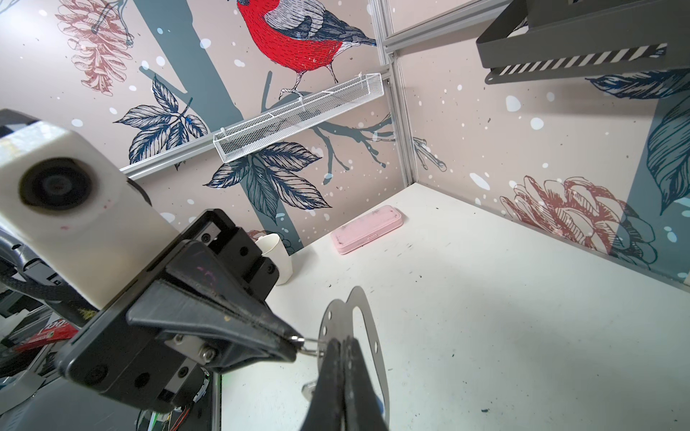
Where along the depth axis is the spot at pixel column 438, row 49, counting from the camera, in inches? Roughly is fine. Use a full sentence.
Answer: Relative to the camera, the spot at pixel column 438, row 49 sits at a depth of 23 in.
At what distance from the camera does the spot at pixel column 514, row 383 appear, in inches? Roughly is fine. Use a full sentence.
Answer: Looking through the camera, the spot at pixel column 514, row 383 is about 13 in away.
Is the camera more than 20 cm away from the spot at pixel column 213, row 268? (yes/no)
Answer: no
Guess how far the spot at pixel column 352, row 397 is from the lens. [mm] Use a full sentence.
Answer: Relative to the camera, the spot at pixel column 352, row 397 sits at a depth of 67 mm.
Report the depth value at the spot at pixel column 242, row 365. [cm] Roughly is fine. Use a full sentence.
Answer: Relative to the camera, the spot at pixel column 242, row 365 sits at a depth of 13 cm.
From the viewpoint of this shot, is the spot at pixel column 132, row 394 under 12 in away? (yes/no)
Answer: yes
